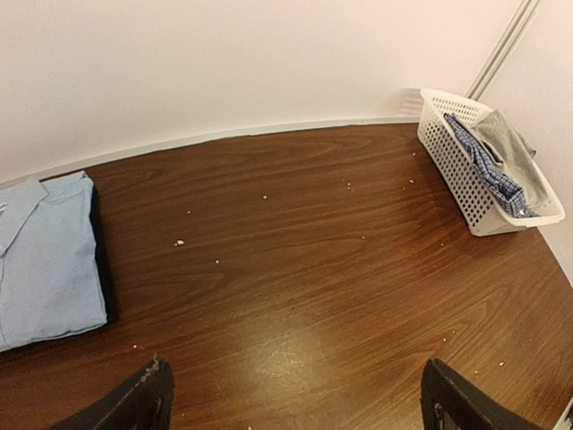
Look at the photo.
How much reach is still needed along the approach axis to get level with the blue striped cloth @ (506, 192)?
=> approx. 11.8 inches
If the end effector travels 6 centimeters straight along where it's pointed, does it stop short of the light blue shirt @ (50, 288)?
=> yes
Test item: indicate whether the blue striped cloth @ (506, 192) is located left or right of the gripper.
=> right
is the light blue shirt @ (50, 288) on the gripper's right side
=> no
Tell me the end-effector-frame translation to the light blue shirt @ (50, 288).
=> left: 10.0 inches, down: 2.8 inches and forward: 4.8 inches
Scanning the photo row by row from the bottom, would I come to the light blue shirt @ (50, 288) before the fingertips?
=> no
